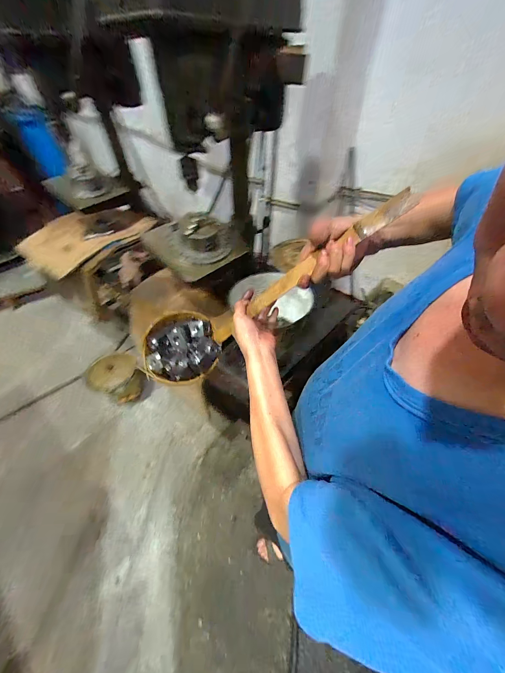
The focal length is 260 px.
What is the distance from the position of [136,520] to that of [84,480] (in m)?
0.380

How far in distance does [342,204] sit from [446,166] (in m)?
0.454

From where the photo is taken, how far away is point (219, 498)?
3.985ft

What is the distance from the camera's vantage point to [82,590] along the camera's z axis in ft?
3.530

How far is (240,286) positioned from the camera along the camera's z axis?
81.9 cm

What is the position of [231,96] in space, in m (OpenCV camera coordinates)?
(-0.052, -0.611, 0.665)

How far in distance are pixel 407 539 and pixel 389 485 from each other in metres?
0.032

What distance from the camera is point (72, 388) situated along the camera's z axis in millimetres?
1515

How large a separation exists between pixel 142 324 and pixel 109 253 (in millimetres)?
382

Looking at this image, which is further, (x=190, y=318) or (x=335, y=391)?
(x=190, y=318)

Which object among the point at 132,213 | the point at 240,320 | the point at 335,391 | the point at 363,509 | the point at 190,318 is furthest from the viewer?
the point at 132,213

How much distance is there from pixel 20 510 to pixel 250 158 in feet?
6.796

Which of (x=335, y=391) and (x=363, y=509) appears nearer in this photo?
(x=363, y=509)

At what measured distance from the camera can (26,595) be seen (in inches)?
40.77

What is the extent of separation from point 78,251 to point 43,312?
56.9 centimetres

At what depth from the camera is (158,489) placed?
1.274 m

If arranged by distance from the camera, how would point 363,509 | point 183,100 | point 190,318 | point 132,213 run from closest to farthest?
point 363,509 → point 190,318 → point 183,100 → point 132,213

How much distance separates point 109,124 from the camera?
1.238 meters

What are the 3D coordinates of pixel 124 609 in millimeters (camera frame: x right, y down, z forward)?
(-483, 1030, 1014)

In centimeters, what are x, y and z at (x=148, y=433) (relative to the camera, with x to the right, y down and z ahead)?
(-56.7, 52.8, 146.0)

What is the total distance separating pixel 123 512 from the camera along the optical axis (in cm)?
119.9

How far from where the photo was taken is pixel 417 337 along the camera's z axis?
0.714ft

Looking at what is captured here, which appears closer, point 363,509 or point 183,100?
point 363,509
